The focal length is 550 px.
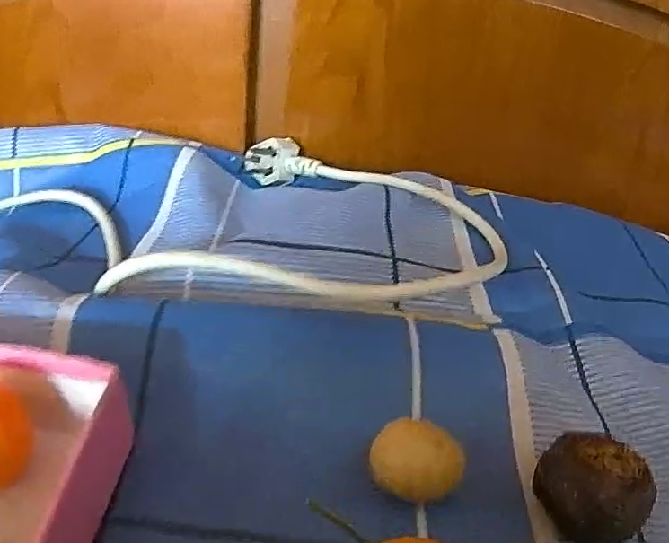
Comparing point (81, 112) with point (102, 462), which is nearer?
point (102, 462)

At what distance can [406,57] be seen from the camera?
1.119 ft

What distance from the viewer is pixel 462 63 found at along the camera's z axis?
0.341 metres

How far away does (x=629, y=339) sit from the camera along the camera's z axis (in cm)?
23.9

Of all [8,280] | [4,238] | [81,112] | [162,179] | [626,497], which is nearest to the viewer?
[626,497]

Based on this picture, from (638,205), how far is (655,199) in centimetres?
1.5

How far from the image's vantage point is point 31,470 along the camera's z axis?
14.6 cm

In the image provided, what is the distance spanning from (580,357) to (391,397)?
93 millimetres

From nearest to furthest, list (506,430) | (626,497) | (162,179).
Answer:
(626,497) < (506,430) < (162,179)

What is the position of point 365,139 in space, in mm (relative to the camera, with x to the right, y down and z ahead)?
(19, -91, 370)

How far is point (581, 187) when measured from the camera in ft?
1.242

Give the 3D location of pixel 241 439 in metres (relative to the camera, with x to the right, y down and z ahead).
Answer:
(-0.030, 0.052, 0.169)

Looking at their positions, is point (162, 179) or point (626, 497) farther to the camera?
point (162, 179)

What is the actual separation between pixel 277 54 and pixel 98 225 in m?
0.153

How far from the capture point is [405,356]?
0.665 ft

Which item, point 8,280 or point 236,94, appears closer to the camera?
point 8,280

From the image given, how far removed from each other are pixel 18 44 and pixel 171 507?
0.346 m

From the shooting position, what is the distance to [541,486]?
5.94 inches

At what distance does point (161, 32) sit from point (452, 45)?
0.184 meters

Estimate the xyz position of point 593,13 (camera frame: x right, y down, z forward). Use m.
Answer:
(0.159, -0.186, 0.316)

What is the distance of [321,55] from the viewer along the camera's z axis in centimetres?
34.2

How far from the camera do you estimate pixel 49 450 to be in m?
0.153

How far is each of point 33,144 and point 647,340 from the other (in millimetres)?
397
